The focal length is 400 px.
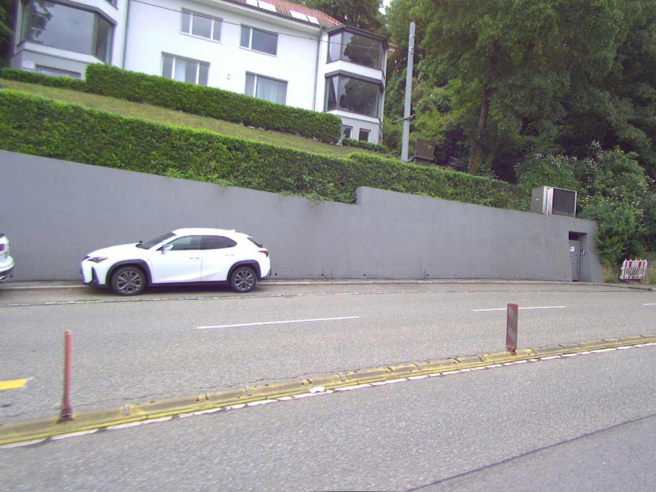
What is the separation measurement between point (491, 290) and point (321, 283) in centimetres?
547

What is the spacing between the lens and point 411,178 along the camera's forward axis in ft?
53.6

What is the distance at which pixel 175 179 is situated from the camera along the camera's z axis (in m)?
12.4

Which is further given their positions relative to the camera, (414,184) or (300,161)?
(414,184)

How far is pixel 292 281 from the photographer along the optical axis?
12.6 m

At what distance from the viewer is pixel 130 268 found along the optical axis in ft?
31.4

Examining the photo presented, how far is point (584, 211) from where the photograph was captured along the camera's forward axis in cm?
1865

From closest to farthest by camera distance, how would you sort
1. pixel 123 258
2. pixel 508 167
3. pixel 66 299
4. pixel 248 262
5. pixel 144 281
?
pixel 66 299 → pixel 123 258 → pixel 144 281 → pixel 248 262 → pixel 508 167

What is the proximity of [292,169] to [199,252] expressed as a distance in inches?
214

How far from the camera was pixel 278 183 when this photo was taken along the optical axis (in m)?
14.3

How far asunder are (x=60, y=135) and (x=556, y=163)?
22.0m

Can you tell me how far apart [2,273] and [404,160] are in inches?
512

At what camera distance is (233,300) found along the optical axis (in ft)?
30.6

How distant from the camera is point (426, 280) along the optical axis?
14.4 m

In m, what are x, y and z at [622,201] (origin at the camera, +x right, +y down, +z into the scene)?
(14.58, -2.15, 19.06)

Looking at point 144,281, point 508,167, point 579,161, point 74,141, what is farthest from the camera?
point 508,167

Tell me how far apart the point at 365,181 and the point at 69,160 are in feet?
30.7

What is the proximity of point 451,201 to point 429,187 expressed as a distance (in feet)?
3.58

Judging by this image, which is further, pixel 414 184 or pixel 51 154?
pixel 414 184

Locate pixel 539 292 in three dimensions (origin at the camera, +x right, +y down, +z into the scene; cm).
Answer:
(678, 144, 1249)

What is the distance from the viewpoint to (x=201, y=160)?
520 inches

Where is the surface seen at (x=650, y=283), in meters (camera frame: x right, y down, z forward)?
(13.60, 1.50, 16.16)

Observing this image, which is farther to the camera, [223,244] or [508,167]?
[508,167]
